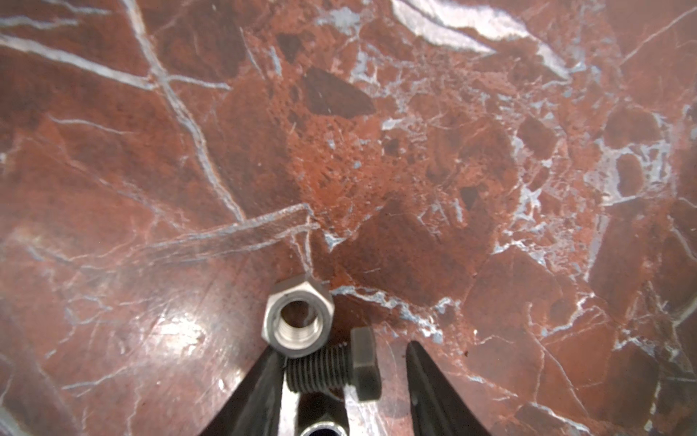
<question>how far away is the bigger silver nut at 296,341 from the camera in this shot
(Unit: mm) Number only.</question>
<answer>90</answer>
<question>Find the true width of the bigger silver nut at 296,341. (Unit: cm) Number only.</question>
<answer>2.3</answer>
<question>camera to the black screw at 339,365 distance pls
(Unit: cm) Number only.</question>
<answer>8.7</answer>
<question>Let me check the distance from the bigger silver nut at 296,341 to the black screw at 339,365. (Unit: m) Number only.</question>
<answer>0.018</answer>
